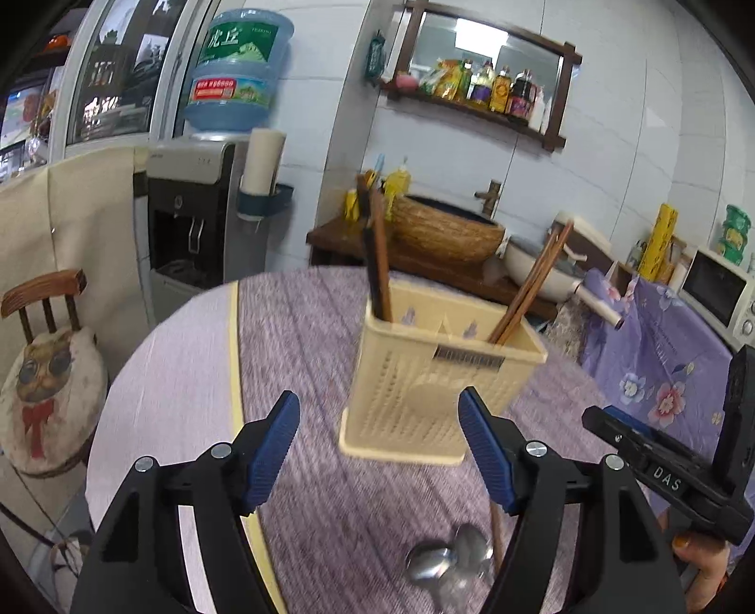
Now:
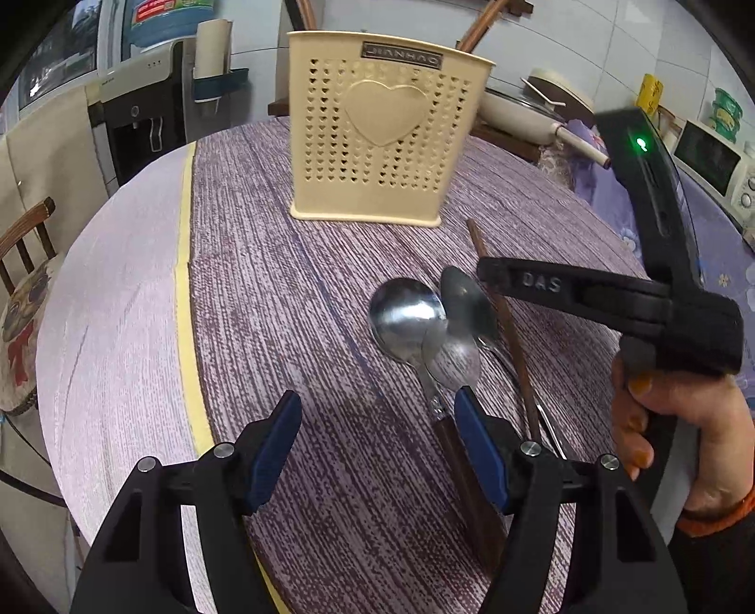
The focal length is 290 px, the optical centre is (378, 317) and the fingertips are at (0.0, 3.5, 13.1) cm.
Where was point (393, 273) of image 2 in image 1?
[422, 519]
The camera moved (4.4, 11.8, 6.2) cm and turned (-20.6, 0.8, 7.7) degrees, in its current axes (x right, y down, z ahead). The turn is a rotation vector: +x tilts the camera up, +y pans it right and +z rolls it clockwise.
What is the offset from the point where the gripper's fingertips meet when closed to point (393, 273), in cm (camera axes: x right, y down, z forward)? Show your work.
In image 1: (422, 519)
Lens distortion: too large to triangulate
Estimated depth ~ 19.9 cm
Right of the camera = (x - centre x) * depth / focal length = (393 - 378) * 19.9 / 290 = 1.0 cm
Down from the camera = (y - centre y) * depth / focal length = (273 - 317) * 19.9 / 290 = -3.0 cm
From the fingertips = (right, down, depth) - fingertips = (1.0, -3.0, 19.9) - (0.0, 3.5, 13.1) = (1.0, -6.5, 6.8) cm
Between the fingers? no
